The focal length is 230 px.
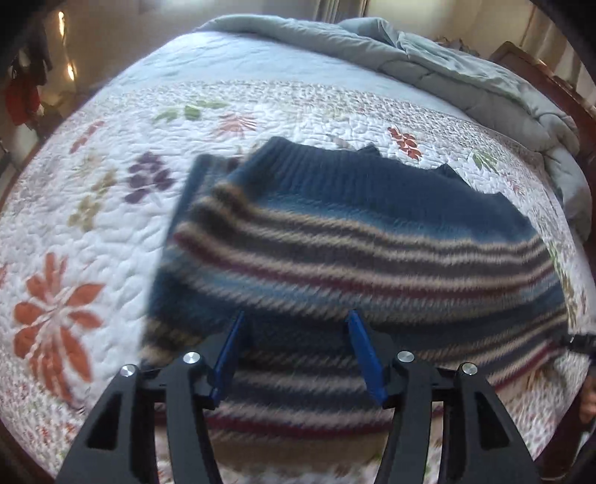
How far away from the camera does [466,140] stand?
39.1 centimetres

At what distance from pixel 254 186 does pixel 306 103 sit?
0.280 metres

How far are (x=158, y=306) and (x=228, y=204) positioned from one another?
0.297 ft

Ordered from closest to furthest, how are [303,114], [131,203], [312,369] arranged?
1. [312,369]
2. [131,203]
3. [303,114]

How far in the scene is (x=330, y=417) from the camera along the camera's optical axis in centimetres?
10.8

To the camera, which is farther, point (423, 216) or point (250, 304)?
point (423, 216)

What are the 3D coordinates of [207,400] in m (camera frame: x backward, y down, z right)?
(-0.059, 0.053, -0.031)

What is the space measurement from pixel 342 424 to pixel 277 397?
4.5cm

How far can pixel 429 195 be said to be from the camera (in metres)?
0.204

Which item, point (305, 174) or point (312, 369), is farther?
point (305, 174)

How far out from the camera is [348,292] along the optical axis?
0.464 ft

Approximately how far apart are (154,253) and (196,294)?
0.259 ft

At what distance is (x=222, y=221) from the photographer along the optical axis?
6.31 inches

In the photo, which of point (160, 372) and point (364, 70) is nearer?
point (160, 372)

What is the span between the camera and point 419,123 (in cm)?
39.2

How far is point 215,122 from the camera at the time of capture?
0.292 m

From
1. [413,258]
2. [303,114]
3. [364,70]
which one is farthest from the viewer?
[364,70]

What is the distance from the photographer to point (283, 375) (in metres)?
0.121

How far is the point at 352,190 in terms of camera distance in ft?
0.638

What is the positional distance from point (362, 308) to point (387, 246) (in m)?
0.053

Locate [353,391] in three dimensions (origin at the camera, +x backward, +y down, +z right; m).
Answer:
(-0.117, 0.093, 0.034)

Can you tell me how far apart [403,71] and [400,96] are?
0.720ft

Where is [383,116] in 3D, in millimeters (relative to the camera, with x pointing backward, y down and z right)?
(-380, -250, 168)
